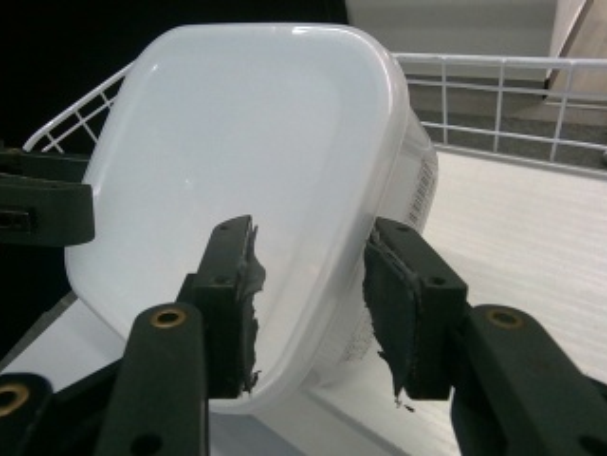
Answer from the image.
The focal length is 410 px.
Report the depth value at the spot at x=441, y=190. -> 20.9 cm
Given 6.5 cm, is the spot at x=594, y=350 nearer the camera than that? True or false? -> False
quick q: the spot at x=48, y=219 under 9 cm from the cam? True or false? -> False
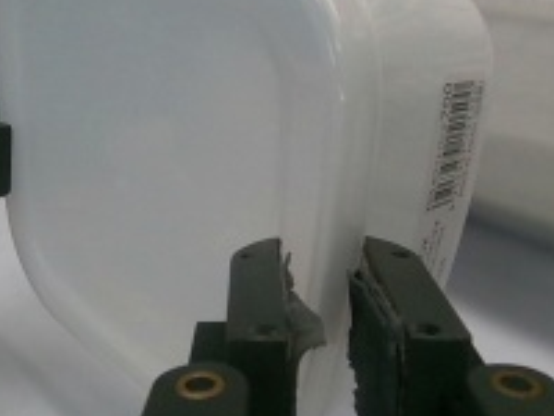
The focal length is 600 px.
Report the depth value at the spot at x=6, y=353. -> 29.8 cm
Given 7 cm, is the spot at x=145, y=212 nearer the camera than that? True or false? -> False
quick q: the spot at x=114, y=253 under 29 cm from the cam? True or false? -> True
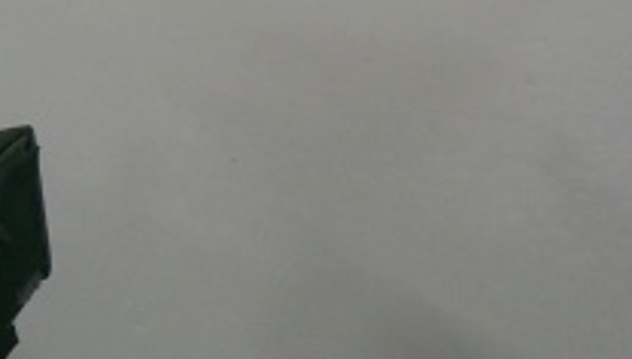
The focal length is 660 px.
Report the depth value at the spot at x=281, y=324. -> 14.4 cm
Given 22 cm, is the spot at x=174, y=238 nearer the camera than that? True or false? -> True
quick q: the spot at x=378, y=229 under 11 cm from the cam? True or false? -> False
